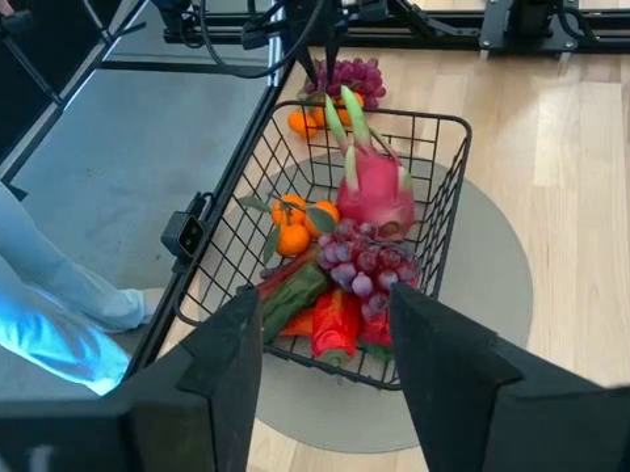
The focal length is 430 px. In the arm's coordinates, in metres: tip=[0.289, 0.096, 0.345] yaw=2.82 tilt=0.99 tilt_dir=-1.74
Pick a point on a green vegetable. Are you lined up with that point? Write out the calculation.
Green vegetable: at (298, 294)
Going straight down, the gripper lands at: (378, 468)
Gap right in the image ≈ -0.058 m
Gap up in the image ≈ 0.147 m
Image right, in the arm's axes = (cos(yaw), sin(yaw)) = (cos(2.82), sin(2.82)) = (-0.949, 0.316)
Image up, in the arm's axes = (-sin(yaw), cos(yaw)) = (-0.316, -0.949)
Move = gap right × image right + gap up × image up = -0.058 × (-0.949, 0.316) + 0.147 × (-0.316, -0.949) = (0.009, -0.158) m
Target = tip + move = (0.289, 0.096) + (0.009, -0.158) = (0.298, -0.062) m
Length of the move = √(0.009² + (-0.158)²) = 0.158 m
Lined up (within 0.02 m)? 0.158 ≥ 0.02, so no
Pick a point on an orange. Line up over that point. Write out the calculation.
Orange: at (324, 205)
Going straight down, the gripper lands at: (378, 468)
Gap right in the image ≈ -0.026 m
Gap up in the image ≈ 0.253 m
Image right, in the arm's axes = (cos(yaw), sin(yaw)) = (cos(2.82), sin(2.82)) = (-0.949, 0.316)
Image up, in the arm's axes = (-sin(yaw), cos(yaw)) = (-0.316, -0.949)
Move = gap right × image right + gap up × image up = -0.026 × (-0.949, 0.316) + 0.253 × (-0.316, -0.949) = (-0.055, -0.248) m
Target = tip + move = (0.289, 0.096) + (-0.055, -0.248) = (0.234, -0.152) m
Length of the move = √((-0.055)² + (-0.248)²) = 0.254 m
Lined up already (within 0.02 m)? 0.254 ≥ 0.02, so no
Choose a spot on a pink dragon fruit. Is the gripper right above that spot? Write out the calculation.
Pink dragon fruit: at (377, 202)
Going straight down, the gripper lands at: (378, 468)
Gap right in the image ≈ 0.030 m
Gap up in the image ≈ 0.232 m
Image right, in the arm's axes = (cos(yaw), sin(yaw)) = (cos(2.82), sin(2.82)) = (-0.949, 0.316)
Image up, in the arm's axes = (-sin(yaw), cos(yaw)) = (-0.316, -0.949)
Move = gap right × image right + gap up × image up = 0.030 × (-0.949, 0.316) + 0.232 × (-0.316, -0.949) = (-0.102, -0.211) m
Target = tip + move = (0.289, 0.096) + (-0.102, -0.211) = (0.187, -0.115) m
Length of the move = √((-0.102)² + (-0.211)²) = 0.234 m
Lined up (within 0.02 m)? 0.234 ≥ 0.02, so no
